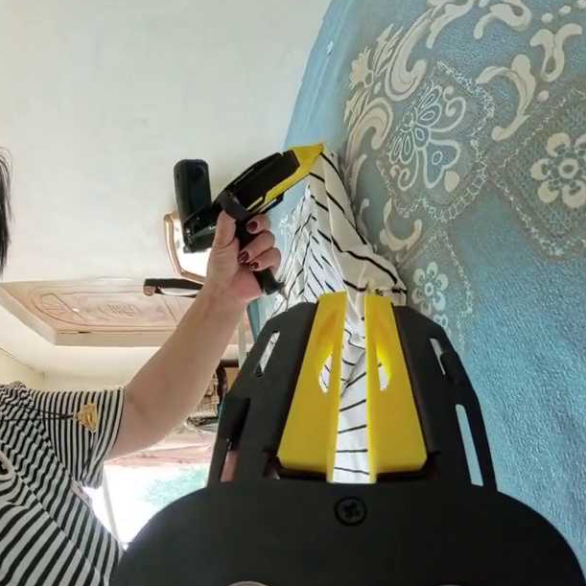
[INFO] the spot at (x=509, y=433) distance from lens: 9cm
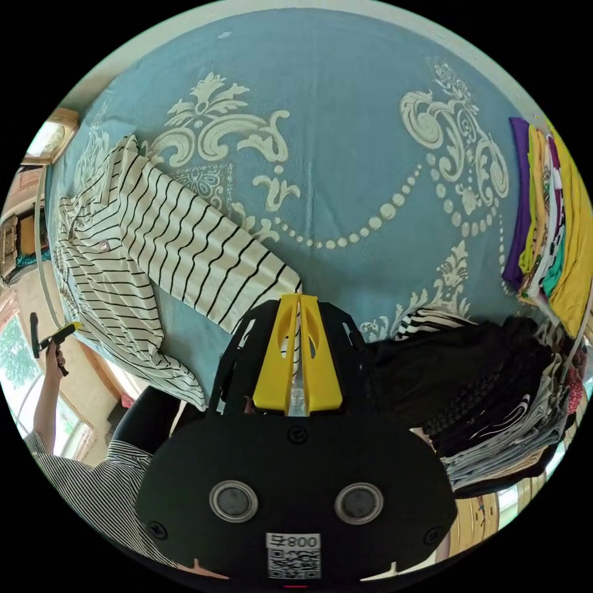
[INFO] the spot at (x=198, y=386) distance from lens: 31cm
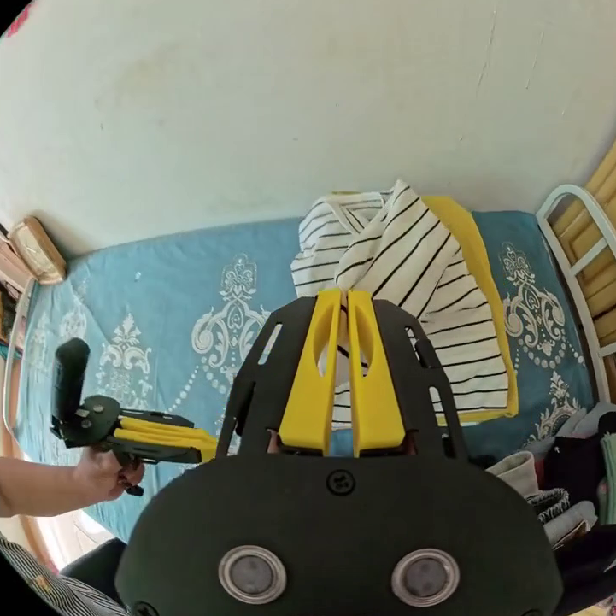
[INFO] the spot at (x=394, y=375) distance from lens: 7cm
